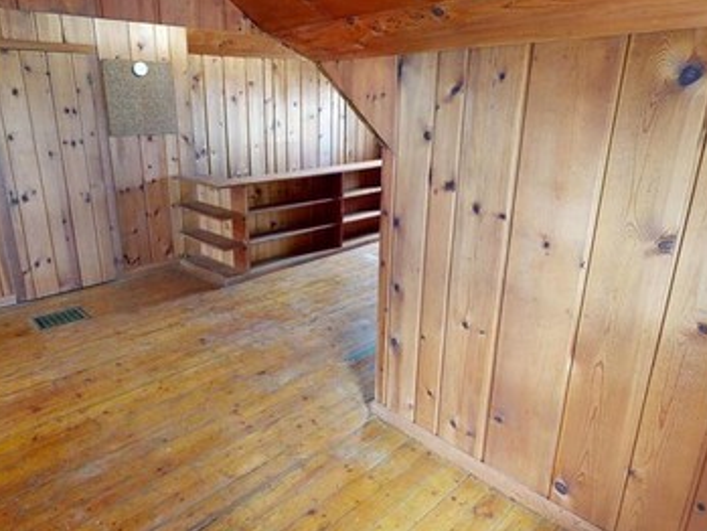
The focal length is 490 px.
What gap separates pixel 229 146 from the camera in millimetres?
4355

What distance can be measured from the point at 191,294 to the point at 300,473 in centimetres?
201

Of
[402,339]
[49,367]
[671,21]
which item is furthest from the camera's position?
[49,367]

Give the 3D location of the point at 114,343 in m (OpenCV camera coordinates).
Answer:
(-1.42, 0.46, 2.78)

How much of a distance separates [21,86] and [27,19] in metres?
0.42

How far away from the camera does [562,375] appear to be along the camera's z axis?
1.59 metres

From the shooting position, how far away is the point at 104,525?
1.60 m

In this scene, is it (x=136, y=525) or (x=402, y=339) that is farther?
(x=402, y=339)

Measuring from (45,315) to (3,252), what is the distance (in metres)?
0.54

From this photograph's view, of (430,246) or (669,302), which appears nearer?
(669,302)

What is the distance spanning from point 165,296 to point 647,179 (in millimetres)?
3083

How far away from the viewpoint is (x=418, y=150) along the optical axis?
1751mm

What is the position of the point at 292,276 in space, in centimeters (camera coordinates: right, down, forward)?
(-51, 9, 390)

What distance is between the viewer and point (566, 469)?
1666 millimetres

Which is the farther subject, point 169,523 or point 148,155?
point 148,155

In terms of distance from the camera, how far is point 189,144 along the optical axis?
4.00m

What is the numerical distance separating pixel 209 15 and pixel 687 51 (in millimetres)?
1492

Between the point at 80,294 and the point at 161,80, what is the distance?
1.75 meters

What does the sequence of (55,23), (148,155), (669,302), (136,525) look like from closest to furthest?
1. (669,302)
2. (136,525)
3. (55,23)
4. (148,155)

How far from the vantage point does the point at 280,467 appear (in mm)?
1904

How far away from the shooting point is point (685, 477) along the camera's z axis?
1.43 m

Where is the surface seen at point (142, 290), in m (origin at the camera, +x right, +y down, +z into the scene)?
(-1.61, 0.19, 3.58)

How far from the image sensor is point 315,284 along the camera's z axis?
3749 millimetres
